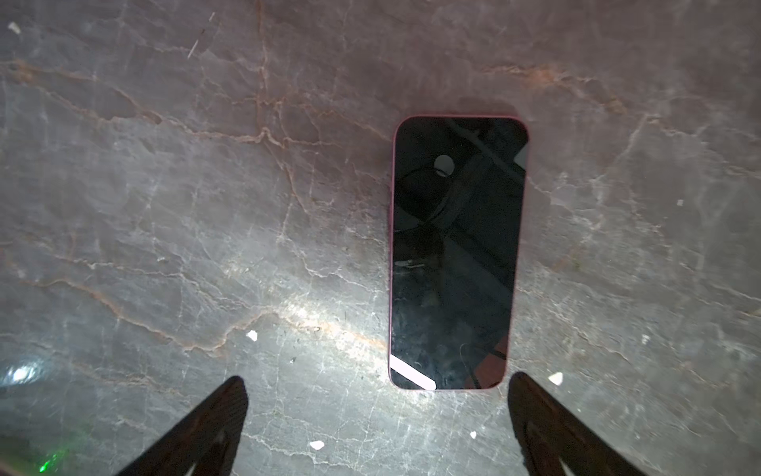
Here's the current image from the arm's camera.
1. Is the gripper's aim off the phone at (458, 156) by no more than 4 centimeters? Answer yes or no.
No
